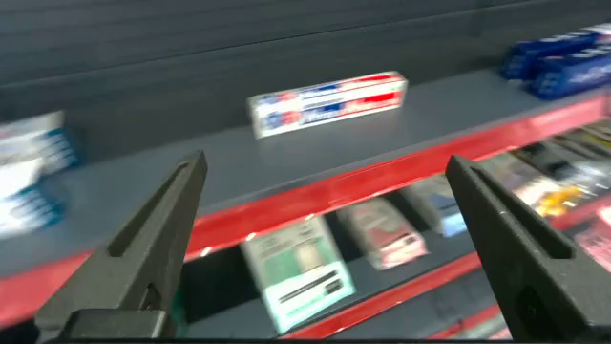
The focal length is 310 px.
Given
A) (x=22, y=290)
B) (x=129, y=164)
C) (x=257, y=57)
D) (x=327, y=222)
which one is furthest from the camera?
(x=327, y=222)

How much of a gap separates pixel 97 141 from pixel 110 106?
0.300 ft

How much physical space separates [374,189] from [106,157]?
32.8 centimetres

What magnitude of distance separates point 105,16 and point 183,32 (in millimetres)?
104

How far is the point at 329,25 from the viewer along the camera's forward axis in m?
0.575

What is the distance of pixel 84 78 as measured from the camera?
473 millimetres

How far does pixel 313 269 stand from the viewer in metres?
0.650

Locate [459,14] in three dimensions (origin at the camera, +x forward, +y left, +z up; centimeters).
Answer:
(66.7, -32.8, 35.1)

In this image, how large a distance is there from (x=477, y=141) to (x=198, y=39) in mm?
440

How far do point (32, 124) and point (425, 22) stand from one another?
67.3 centimetres

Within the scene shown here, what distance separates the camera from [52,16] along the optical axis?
41.9 cm

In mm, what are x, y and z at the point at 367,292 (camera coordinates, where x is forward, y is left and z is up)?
(688, -135, -246)

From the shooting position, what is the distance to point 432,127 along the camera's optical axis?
39.3 centimetres

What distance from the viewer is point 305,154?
1.203 feet

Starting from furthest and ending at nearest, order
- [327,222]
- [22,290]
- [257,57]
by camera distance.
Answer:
[327,222] > [257,57] > [22,290]

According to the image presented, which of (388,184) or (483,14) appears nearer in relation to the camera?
(388,184)

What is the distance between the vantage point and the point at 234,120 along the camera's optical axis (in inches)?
17.34

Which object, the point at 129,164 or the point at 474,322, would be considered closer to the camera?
the point at 129,164

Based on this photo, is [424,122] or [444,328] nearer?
[424,122]

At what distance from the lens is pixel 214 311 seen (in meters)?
0.653

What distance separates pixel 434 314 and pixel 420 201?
1.536ft

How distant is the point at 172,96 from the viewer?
51.4cm

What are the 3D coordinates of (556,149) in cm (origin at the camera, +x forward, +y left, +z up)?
(86.7, -69.1, 8.4)
